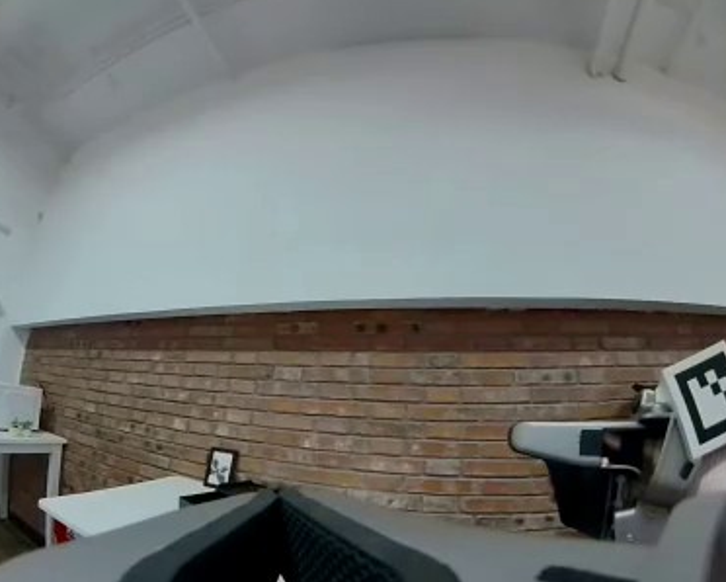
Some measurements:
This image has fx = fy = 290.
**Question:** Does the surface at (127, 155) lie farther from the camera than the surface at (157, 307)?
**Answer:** Yep.

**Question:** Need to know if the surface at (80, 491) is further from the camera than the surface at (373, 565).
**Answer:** Yep.

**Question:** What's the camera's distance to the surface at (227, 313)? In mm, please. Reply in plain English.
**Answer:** The camera sees the surface at (227, 313) at a depth of 1062 millimeters.

